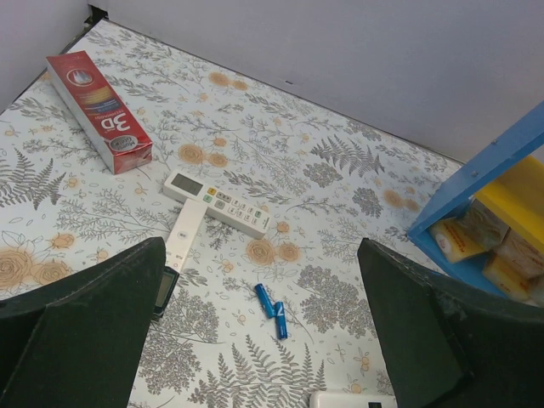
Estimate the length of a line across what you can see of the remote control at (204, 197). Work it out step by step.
Physical span: about 14.8 cm
Edges: (166, 178), (267, 228)
Span in pixels = sqrt((267 - 166)^2 + (228 - 178)^2) = 113 px
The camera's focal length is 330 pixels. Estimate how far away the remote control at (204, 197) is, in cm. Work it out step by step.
Depth = focal length * physical span / span in pixels = 330 * 14.8 / 113 = 43.2 cm
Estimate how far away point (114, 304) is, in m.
0.101
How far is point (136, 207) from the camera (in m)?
0.421
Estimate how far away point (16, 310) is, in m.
0.069
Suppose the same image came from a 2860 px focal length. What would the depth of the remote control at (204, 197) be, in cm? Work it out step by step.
Depth = focal length * physical span / span in pixels = 2860 * 14.8 / 113 = 374.6 cm
